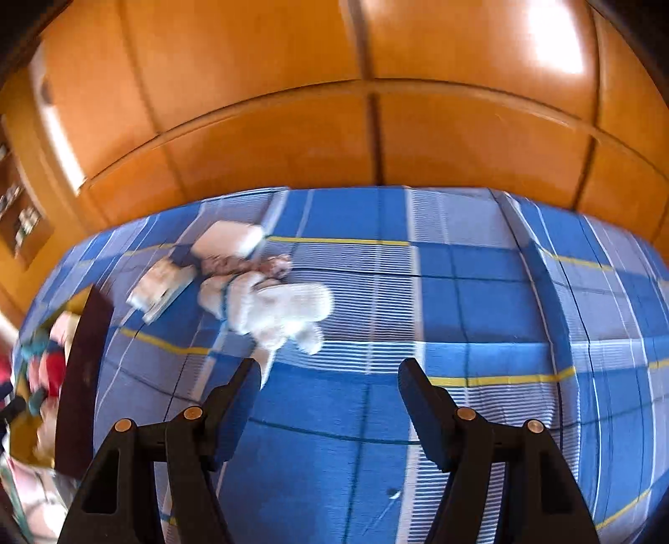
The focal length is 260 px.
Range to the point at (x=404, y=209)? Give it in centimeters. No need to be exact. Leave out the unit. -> 30
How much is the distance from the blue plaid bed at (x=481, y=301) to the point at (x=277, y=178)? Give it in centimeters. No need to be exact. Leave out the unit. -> 36
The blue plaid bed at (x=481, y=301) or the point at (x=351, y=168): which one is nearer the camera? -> blue plaid bed at (x=481, y=301)
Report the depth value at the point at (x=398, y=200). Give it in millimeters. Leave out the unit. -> 304
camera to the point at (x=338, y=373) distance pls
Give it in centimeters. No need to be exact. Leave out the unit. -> 19
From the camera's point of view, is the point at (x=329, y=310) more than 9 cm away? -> yes
